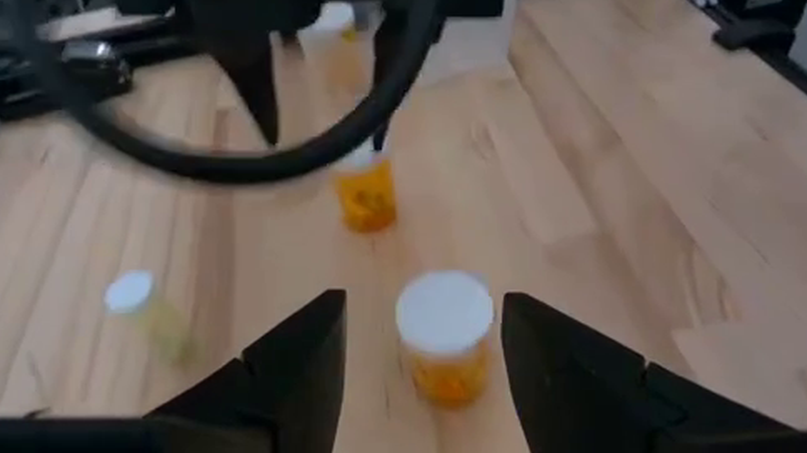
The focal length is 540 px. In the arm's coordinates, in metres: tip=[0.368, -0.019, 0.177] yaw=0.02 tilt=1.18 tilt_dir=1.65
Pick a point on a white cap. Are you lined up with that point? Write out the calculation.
White cap: pixel (446, 300)
Spot straight below the gripper: below the picture
Gap right in the picture ≈ 0.001 m
Gap up in the picture ≈ 0.095 m
Picture right, in the arm's axes = (cos(yaw), sin(yaw)) = (cos(0.02), sin(0.02)) = (1.000, 0.020)
Picture up, in the arm's axes = (-sin(yaw), cos(yaw)) = (-0.020, 1.000)
Move = gap right * picture right + gap up * picture up = 0.001 * (1.000, 0.020) + 0.095 * (-0.020, 1.000) = (-0.001, 0.095) m
Goal = tip + move = (0.368, -0.019) + (-0.001, 0.095) = (0.367, 0.076) m
Length of the move = sqrt((-0.001)^2 + 0.095^2) = 0.095 m
Lined up (within 0.02 m)? 0.095 >= 0.02, so no
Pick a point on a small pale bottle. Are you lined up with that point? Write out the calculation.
Small pale bottle: pixel (135, 300)
Spot straight below the gripper: below the picture
Gap right in the picture ≈ -0.162 m
Gap up in the picture ≈ 0.116 m
Picture right, in the arm's axes = (cos(yaw), sin(yaw)) = (cos(0.02), sin(0.02)) = (1.000, 0.020)
Picture up, in the arm's axes = (-sin(yaw), cos(yaw)) = (-0.020, 1.000)
Move = gap right * picture right + gap up * picture up = -0.162 * (1.000, 0.020) + 0.116 * (-0.020, 1.000) = (-0.164, 0.113) m
Goal = tip + move = (0.368, -0.019) + (-0.164, 0.113) = (0.204, 0.094) m
Length of the move = sqrt((-0.164)^2 + 0.113^2) = 0.199 m
Lined up (within 0.02 m)? 0.199 >= 0.02, so no
